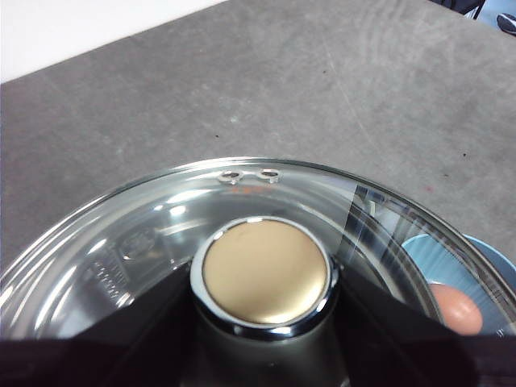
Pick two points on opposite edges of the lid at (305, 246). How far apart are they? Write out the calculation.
Real span ≈ 19.2 cm
Edges: (28, 248), (470, 245)
Span in the image = √((470 - 28)² + (248 - 245)²) = 442 px
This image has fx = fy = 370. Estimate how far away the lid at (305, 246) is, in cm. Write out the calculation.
Distance = focal length · real span / span in the image = 370 · 19.2 / 442 = 16.1 cm
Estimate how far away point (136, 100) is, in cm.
53.0
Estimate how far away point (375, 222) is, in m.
0.176
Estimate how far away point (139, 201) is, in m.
0.175
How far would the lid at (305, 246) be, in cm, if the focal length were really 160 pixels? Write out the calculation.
Distance = focal length · real span / span in the image = 160 · 19.2 / 442 = 7.0 cm
